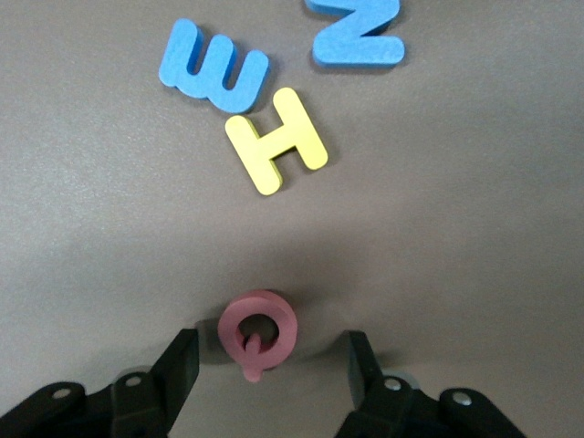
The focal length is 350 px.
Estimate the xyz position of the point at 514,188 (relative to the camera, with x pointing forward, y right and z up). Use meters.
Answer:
(0.136, 0.085, 0.013)

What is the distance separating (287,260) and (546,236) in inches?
4.07

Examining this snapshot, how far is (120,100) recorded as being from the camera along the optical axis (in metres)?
0.137

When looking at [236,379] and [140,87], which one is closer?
[140,87]

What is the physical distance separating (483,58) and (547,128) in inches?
1.42

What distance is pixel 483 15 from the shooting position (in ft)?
0.411

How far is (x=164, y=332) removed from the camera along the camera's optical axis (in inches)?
6.09

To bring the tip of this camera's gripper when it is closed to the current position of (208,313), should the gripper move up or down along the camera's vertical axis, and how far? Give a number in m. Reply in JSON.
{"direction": "up", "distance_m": 0.023}

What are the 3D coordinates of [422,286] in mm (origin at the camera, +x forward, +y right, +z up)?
(145, 53, -26)

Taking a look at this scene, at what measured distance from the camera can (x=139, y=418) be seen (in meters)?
0.087

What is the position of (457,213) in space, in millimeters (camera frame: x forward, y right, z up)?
(139, 64, 4)

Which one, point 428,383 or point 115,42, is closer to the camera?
point 115,42

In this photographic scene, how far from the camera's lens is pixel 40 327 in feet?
0.514

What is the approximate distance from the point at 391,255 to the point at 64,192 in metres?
0.137

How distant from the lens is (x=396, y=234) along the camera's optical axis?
142mm

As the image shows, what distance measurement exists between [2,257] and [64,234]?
0.031 meters

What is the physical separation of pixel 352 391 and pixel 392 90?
0.391 feet

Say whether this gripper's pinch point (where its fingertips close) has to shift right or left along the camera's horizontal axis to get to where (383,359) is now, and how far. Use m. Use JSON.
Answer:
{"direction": "right", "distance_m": 0.049}

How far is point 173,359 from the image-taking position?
12.9 centimetres

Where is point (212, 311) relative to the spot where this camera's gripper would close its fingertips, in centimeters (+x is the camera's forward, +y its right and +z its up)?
(-1.2, -2.5, 2.4)

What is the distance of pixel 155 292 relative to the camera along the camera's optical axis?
0.151 meters

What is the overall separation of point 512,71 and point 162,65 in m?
0.127

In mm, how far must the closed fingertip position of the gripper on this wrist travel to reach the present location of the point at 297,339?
20

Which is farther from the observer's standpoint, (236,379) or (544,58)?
(236,379)

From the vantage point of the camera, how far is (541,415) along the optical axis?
0.154 meters
